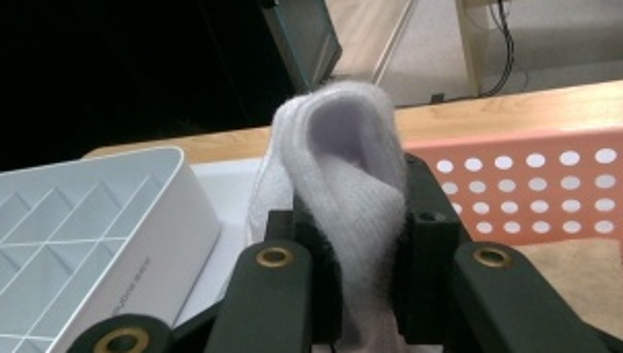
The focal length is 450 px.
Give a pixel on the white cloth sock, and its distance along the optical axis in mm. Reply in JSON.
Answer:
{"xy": [349, 215], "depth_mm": 80}

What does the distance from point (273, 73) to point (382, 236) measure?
5.075ft

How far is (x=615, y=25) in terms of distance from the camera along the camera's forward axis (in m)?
1.61

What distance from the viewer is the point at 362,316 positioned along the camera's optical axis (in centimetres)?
8.4

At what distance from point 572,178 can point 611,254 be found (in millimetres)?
39

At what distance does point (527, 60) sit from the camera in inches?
64.58

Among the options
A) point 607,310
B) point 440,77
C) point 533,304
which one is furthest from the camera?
point 440,77

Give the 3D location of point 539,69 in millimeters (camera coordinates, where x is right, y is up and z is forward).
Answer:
(813, 383, 1566)

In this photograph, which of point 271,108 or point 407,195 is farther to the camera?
point 271,108

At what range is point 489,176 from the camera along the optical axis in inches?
9.26

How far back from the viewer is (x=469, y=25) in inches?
56.83

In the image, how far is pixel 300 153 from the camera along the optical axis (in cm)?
8.3

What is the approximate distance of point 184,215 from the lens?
33.3 cm

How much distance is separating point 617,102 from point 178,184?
1.168 ft

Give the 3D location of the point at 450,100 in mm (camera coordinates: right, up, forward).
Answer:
(510, 280, 1623)

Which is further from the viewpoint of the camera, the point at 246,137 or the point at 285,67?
the point at 285,67

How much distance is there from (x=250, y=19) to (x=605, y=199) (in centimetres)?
138.1

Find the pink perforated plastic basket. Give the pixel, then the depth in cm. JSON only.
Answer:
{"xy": [607, 184], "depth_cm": 21.5}

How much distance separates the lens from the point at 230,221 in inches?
15.41
